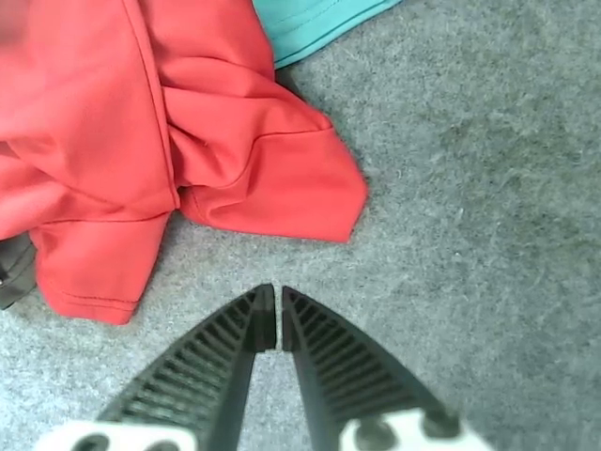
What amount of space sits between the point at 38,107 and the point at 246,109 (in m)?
0.090

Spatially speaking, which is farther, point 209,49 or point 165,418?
point 209,49

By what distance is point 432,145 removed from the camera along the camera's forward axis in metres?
0.244

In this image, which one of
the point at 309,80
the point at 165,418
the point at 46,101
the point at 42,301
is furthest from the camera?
the point at 42,301

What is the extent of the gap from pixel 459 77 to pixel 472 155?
0.044m

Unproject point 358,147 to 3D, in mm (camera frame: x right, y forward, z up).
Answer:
(35, 247, 46)

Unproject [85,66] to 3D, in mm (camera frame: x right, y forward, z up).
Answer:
(-92, 184, 69)

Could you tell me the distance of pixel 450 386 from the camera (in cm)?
25.8

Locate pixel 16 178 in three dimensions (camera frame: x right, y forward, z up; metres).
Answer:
(-0.135, 0.202, 0.023)

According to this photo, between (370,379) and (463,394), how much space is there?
0.675 ft

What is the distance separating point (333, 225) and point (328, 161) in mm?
38

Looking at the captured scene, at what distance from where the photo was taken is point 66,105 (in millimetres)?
183

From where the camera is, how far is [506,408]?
25.8 cm

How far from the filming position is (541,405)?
256mm

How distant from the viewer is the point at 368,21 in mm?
240

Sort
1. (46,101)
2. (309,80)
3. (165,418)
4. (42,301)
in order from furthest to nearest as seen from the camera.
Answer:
(42,301), (309,80), (46,101), (165,418)

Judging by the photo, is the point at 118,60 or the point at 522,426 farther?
the point at 522,426

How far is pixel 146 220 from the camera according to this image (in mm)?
223

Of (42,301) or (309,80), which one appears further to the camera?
(42,301)

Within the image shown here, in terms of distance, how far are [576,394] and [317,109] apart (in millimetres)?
229

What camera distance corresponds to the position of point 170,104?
19.8 centimetres

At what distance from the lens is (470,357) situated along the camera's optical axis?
0.256 meters

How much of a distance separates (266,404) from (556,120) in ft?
0.787
